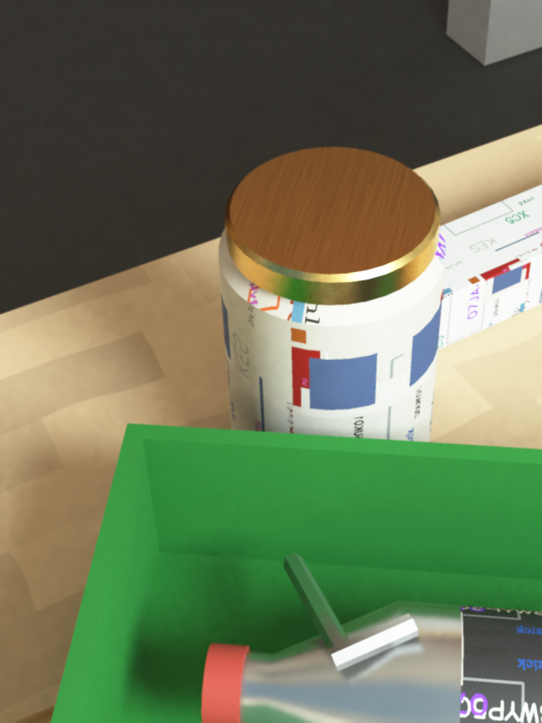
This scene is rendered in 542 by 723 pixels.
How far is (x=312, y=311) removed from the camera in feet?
1.533

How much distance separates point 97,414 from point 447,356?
0.562 feet

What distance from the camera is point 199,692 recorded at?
1.623ft

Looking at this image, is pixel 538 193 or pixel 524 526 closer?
pixel 524 526

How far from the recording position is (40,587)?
53.6cm

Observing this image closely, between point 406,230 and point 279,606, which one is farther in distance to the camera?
point 279,606

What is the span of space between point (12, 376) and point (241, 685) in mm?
239

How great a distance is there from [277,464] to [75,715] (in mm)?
130

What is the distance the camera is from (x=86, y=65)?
2309 mm

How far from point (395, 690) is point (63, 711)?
0.107 metres

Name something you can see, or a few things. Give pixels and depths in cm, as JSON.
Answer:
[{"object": "hex key", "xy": [334, 632], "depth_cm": 43.3}]

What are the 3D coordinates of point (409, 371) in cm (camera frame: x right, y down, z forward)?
(5.4, 0.4, 49.8)

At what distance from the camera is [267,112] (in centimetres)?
218.6

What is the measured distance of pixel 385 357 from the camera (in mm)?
484

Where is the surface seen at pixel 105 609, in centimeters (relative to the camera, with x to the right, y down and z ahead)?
(-5.7, 8.6, 44.4)

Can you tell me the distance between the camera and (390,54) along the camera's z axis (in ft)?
7.567

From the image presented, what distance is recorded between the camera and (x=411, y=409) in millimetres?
516

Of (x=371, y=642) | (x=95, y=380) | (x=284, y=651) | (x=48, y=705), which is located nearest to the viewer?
(x=371, y=642)
